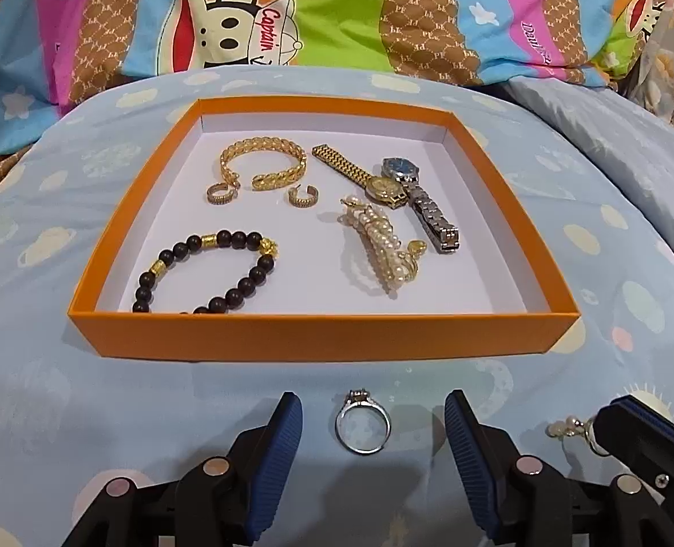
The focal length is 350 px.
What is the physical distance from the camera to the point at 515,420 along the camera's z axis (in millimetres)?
123

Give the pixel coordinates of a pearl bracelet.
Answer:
(380, 244)

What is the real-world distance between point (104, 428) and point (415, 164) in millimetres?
248

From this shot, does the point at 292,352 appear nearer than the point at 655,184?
Yes

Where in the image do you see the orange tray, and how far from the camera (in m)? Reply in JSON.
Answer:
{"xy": [314, 335], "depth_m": 0.120}

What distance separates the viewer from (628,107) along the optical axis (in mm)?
611

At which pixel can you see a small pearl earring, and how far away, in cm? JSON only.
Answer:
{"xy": [566, 426], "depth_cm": 11.8}

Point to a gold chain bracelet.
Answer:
[262, 163]

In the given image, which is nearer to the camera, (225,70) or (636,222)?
(636,222)

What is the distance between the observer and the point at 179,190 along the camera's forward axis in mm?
204

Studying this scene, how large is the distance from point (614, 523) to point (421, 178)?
228 millimetres

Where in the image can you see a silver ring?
[363,428]

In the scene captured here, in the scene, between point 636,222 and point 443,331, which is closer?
point 443,331

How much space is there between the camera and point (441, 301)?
0.163 metres

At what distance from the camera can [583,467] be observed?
0.107 meters

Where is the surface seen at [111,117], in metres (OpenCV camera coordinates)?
(-0.237, -0.167, 0.287)

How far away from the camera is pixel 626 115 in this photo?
0.520 meters

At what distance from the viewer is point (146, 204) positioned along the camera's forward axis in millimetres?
172

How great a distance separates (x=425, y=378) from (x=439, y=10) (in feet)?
1.984

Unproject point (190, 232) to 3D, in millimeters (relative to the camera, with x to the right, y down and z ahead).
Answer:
(-80, -23, 179)

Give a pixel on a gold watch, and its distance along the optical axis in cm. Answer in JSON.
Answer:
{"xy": [365, 178], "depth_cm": 22.0}

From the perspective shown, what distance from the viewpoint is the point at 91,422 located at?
0.349 ft

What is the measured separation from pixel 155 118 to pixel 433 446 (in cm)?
34.0
